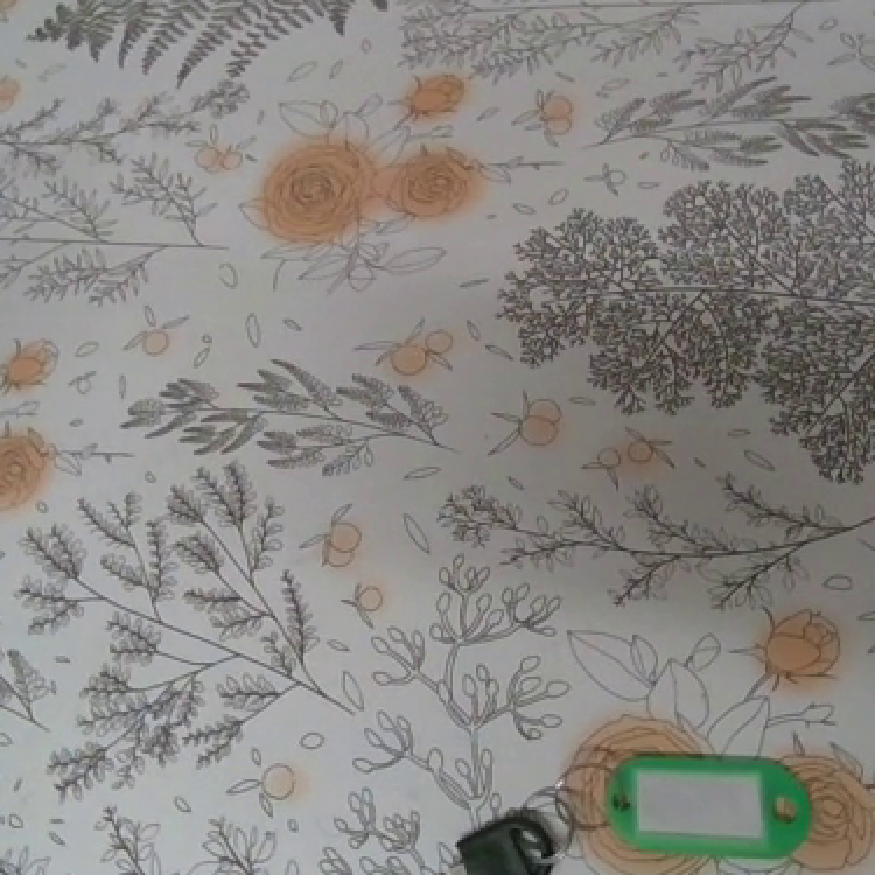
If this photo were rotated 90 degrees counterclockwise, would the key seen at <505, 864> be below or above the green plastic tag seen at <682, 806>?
below

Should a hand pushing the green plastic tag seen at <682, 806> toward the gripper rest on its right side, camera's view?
yes

